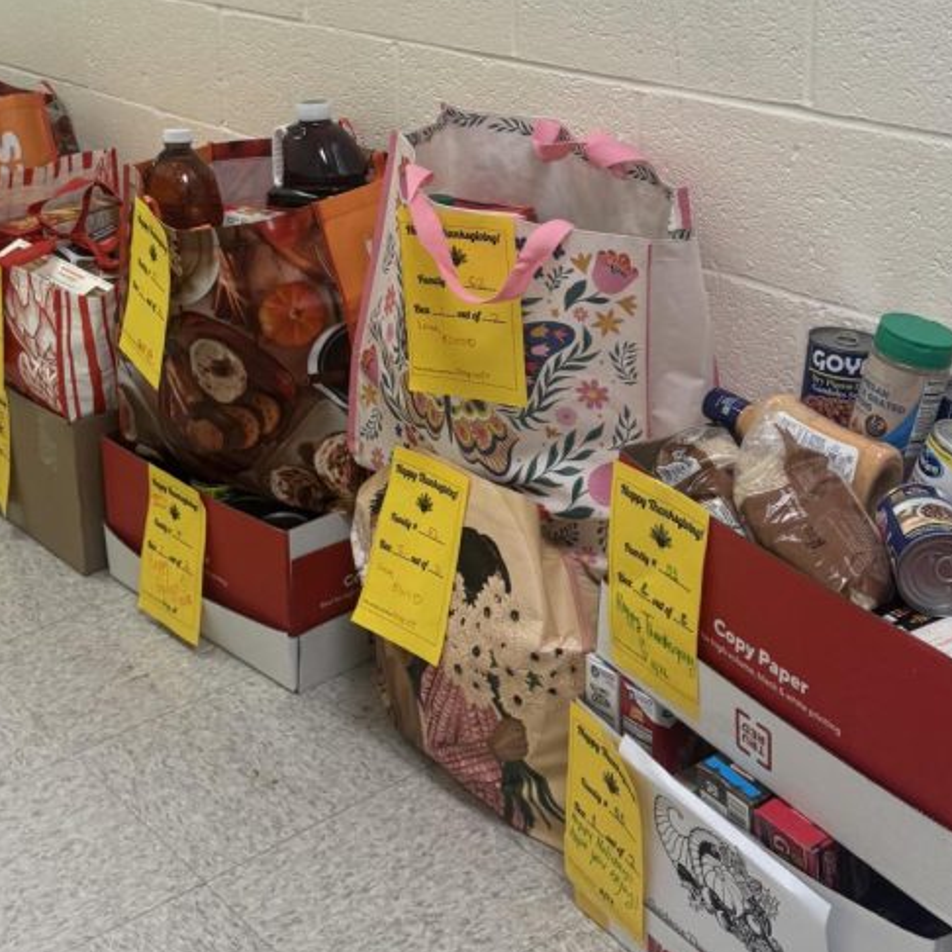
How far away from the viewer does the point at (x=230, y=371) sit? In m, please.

2.02 m

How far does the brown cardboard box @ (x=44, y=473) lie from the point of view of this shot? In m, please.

2.34 m

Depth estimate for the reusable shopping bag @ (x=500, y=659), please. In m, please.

1.74 m

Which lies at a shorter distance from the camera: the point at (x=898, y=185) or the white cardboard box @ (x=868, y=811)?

the white cardboard box @ (x=868, y=811)

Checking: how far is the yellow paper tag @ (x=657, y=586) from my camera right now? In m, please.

1.56 m

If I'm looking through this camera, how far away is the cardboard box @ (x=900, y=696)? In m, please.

1.37 m

